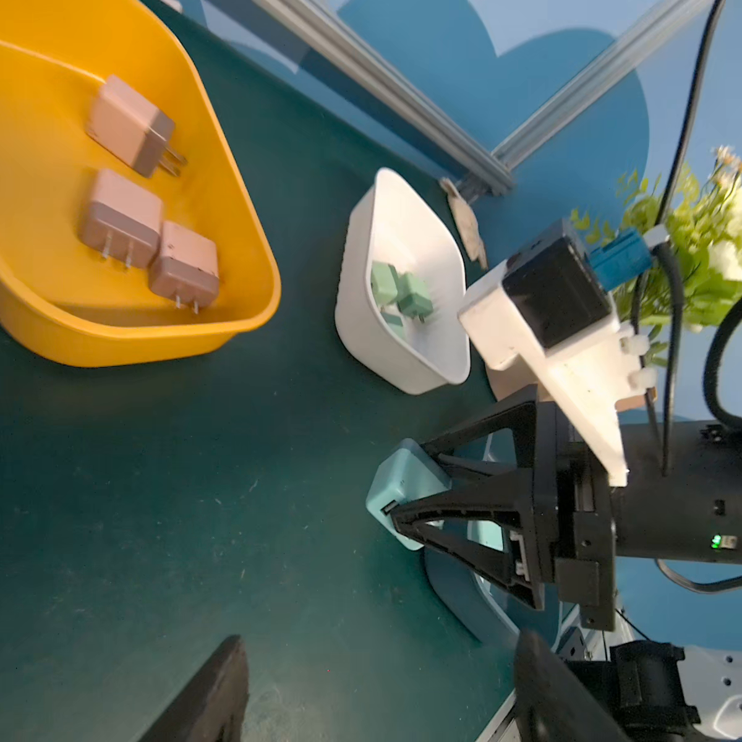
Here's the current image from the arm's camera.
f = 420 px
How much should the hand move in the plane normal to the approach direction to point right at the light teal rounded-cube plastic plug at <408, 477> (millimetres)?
right: 13, then down: 48
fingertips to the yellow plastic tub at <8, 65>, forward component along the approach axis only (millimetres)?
262
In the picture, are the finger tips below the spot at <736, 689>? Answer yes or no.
no
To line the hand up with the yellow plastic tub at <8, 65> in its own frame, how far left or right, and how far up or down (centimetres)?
left: 24, then up: 14
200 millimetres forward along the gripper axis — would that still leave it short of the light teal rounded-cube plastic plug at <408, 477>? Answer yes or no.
no
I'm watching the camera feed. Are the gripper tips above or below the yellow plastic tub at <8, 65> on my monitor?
below
